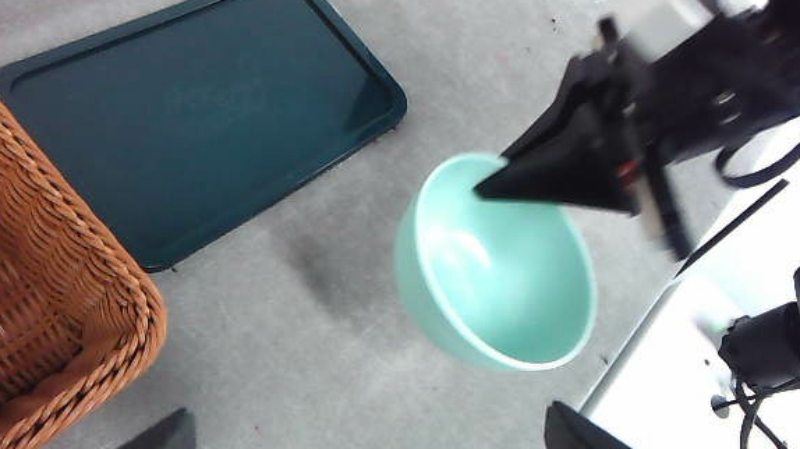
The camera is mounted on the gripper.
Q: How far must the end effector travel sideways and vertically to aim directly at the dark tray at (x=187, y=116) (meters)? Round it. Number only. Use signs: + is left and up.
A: (0.13, 0.02)
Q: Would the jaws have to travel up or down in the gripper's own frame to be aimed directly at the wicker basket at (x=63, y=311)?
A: down
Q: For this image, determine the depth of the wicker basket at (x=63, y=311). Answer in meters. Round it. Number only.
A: 0.35
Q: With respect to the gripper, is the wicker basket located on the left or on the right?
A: left
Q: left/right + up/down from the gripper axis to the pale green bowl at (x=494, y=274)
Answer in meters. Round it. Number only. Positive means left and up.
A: (-0.08, -0.08)
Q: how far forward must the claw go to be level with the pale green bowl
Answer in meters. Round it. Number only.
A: 0.29
